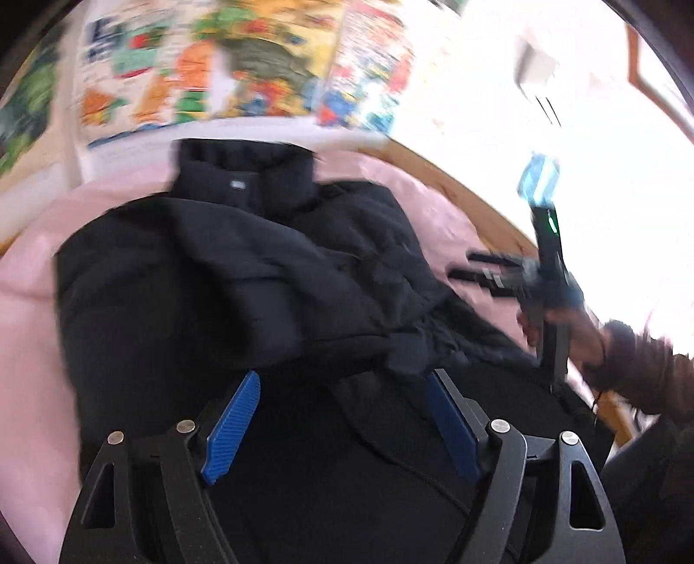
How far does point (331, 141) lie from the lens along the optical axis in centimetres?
60.8

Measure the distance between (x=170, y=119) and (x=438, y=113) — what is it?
2.597ft

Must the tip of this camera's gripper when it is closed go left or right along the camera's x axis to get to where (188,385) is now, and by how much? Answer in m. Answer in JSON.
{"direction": "left", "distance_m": 0.131}

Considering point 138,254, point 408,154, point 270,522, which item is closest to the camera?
point 270,522

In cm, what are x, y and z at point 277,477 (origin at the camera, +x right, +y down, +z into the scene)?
(-4.6, 12.4, 15.4)

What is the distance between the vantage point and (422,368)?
271 millimetres

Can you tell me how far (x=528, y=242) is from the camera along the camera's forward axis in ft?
1.466

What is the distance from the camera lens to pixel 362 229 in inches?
14.13

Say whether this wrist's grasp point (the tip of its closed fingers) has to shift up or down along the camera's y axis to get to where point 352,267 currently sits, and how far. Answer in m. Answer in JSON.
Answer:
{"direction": "up", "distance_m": 0.075}

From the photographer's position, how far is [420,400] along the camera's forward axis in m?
0.239

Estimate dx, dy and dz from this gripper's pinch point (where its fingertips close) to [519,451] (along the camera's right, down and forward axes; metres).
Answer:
(0.051, 0.009, -0.076)

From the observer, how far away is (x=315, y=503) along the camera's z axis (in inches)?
5.32

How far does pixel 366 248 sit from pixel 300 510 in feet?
0.984

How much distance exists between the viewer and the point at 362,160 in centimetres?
53.0

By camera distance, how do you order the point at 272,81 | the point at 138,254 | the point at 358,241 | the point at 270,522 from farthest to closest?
1. the point at 272,81
2. the point at 358,241
3. the point at 138,254
4. the point at 270,522

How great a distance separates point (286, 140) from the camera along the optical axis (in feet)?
1.784

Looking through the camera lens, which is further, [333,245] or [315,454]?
[333,245]

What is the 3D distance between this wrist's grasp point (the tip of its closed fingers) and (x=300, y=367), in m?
0.109

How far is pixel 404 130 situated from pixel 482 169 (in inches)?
25.30

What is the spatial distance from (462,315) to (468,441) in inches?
12.48

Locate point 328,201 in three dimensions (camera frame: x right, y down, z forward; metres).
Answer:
(-0.020, -0.145, 0.374)

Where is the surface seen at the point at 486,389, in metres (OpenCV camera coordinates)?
(0.146, 0.091, 0.232)

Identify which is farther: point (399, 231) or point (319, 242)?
point (399, 231)

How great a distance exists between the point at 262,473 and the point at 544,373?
31.3cm

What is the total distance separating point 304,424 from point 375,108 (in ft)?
2.423

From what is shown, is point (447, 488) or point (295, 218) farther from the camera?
point (295, 218)

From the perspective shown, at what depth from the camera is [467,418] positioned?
0.248 feet
